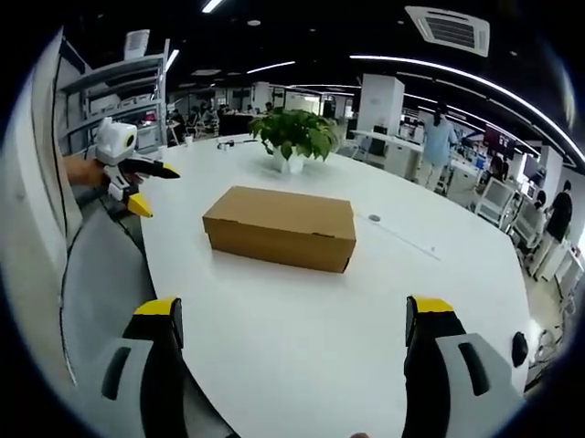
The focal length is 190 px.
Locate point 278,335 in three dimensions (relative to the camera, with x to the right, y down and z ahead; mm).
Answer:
(-23, 185, 256)

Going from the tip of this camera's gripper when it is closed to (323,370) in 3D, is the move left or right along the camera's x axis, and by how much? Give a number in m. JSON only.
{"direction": "right", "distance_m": 0.031}

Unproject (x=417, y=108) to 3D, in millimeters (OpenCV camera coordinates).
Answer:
(4099, -3576, 4675)

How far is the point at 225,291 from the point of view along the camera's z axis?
12.48 inches

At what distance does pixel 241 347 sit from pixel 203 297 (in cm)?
11.8

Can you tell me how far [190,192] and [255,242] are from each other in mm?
444

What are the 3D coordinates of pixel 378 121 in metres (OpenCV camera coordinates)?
(2.424, -2.676, 4.632)

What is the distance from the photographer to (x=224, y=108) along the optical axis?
5674mm

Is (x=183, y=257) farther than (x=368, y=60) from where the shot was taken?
No

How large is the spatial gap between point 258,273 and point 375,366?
27.4cm

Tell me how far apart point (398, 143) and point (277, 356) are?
3.274 meters

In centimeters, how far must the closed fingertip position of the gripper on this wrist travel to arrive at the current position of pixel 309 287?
22.9

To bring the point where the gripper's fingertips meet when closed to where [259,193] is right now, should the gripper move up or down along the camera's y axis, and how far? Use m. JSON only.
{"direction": "up", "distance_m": 0.107}

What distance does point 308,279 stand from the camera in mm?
358

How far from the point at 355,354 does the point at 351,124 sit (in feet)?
19.843

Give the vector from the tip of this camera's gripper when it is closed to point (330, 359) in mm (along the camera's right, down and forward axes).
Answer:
(43, 157, 94)

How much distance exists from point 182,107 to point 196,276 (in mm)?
7020

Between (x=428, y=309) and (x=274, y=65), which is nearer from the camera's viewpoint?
(x=428, y=309)

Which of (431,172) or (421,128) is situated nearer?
(431,172)

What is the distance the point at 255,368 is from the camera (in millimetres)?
205

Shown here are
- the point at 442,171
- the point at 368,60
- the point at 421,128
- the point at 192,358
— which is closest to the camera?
the point at 192,358

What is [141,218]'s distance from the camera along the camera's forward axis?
0.477 metres

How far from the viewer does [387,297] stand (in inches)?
12.63

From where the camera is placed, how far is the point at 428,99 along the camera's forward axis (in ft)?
13.430

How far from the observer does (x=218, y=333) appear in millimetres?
245

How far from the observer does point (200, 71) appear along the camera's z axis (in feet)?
14.510

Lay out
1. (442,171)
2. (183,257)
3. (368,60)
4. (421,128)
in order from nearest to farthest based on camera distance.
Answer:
(183,257), (442,171), (368,60), (421,128)
